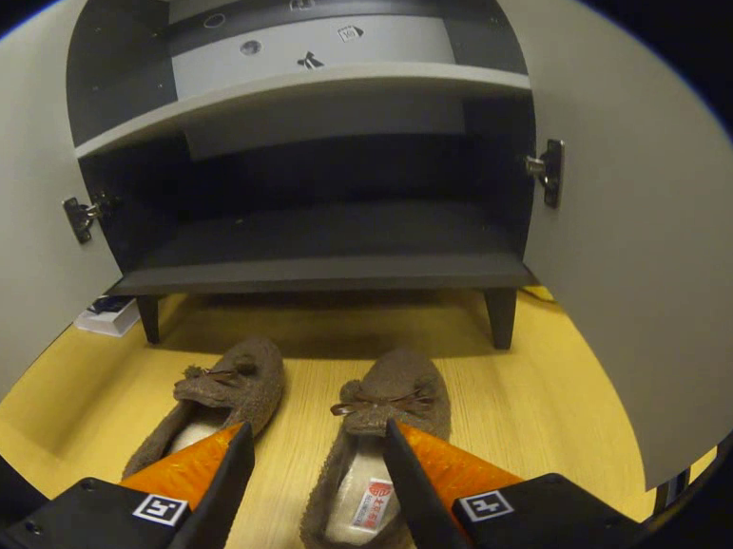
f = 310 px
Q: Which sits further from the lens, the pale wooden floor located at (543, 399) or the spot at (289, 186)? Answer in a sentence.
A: Checking the spot at (289, 186) against the pale wooden floor located at (543, 399), the farther from the camera turns out to be the spot at (289, 186).
